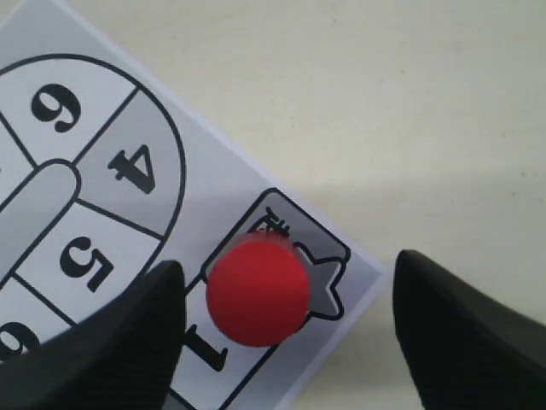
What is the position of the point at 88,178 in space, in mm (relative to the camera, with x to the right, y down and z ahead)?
(-84, -4, 193)

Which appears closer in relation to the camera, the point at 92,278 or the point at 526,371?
the point at 526,371

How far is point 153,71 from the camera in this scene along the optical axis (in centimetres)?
19.5

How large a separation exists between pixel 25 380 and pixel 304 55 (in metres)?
0.17

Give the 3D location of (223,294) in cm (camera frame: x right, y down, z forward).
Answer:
(-1.6, 3.4, 13.5)

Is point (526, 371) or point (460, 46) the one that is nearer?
point (526, 371)

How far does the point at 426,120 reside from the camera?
0.19 meters

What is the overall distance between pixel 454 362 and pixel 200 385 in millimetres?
137

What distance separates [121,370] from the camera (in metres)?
0.07

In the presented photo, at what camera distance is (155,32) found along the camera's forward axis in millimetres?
196

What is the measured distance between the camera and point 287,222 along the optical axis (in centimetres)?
19.1

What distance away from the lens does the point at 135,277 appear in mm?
191

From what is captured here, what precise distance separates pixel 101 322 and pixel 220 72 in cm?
13.9

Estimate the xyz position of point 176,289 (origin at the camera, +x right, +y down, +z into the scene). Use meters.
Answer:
(-0.025, 0.026, 0.107)

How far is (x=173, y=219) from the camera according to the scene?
0.630ft

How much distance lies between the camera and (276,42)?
196mm

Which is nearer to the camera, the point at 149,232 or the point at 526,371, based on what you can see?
the point at 526,371

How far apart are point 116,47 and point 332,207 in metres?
0.12

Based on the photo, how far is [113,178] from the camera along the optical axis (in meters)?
0.19

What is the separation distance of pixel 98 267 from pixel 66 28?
0.365 ft

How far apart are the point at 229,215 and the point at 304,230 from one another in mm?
35
